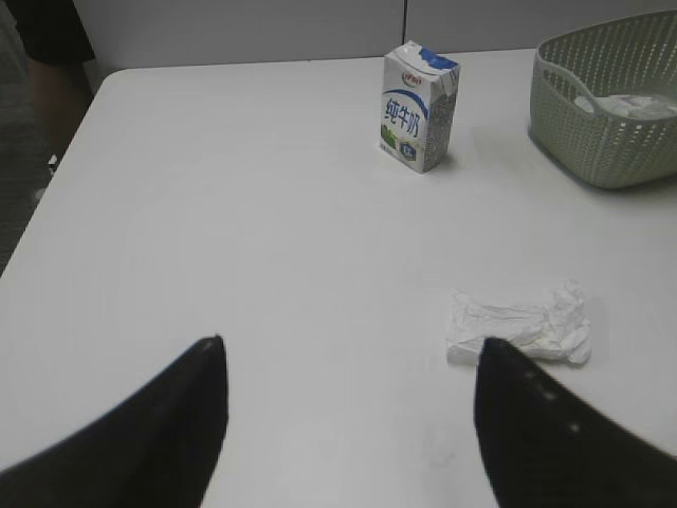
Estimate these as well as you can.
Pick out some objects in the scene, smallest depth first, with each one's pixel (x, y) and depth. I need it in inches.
white crumpled tissue: [556, 329], 15.3 in
milk carton: [420, 86], 18.2 in
green plastic basket: [632, 55], 21.8 in
white crumpled tissue: [628, 106], 22.5 in

